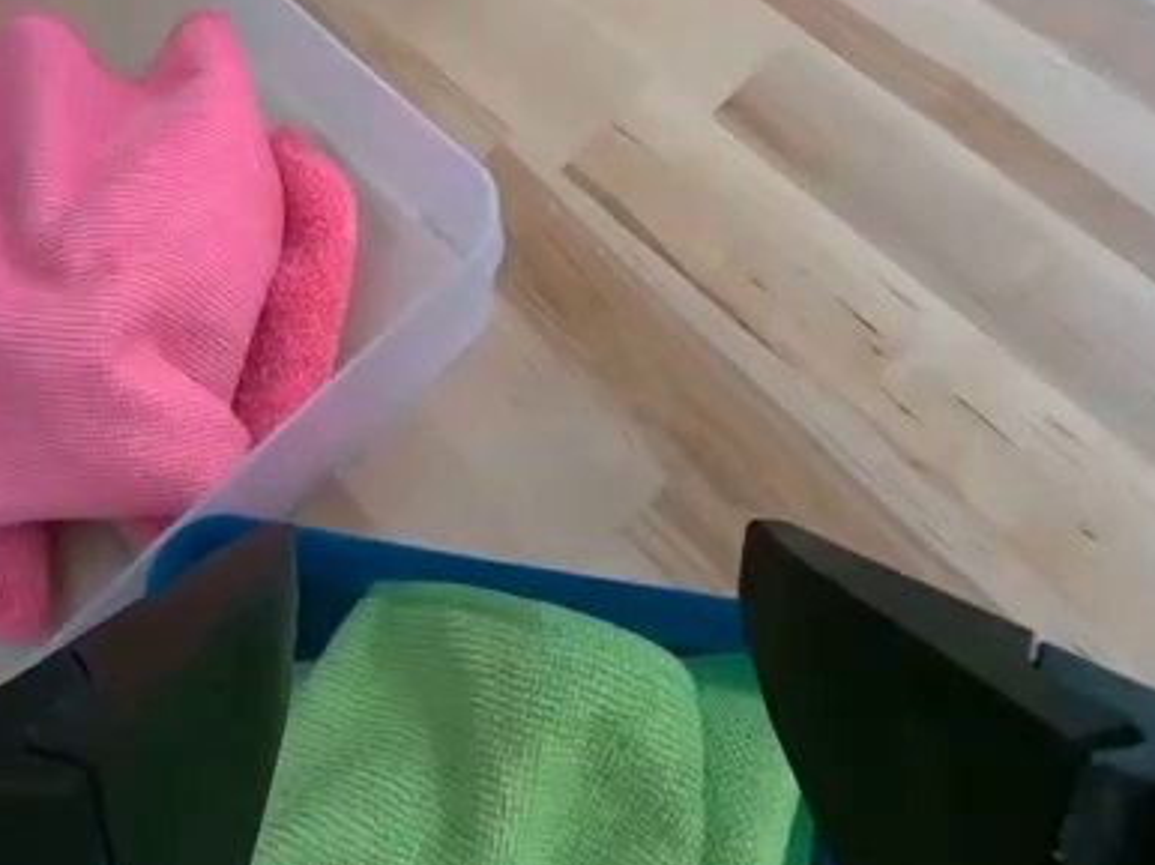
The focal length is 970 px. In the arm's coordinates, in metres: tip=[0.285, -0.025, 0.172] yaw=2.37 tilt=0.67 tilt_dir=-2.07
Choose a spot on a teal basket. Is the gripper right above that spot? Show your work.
Teal basket: pixel (453, 576)
Spot straight below the gripper: (587, 616)
Gap right in the picture ~ -0.033 m
Gap up in the picture ~ 0.011 m
Picture right, in the arm's axes = (cos(yaw), sin(yaw)) = (cos(2.37), sin(2.37)) = (-0.717, 0.697)
Picture up, in the arm's axes = (-sin(yaw), cos(yaw)) = (-0.697, -0.717)
Move = gap right * picture right + gap up * picture up = -0.033 * (-0.717, 0.697) + 0.011 * (-0.697, -0.717) = (0.016, -0.031) m
Goal = tip + move = (0.285, -0.025) + (0.016, -0.031) = (0.301, -0.056) m
Length of the move = sqrt(0.016**2 + (-0.031)**2) = 0.035 m
Lined up (within 0.02 m)? 0.035 >= 0.02, so no
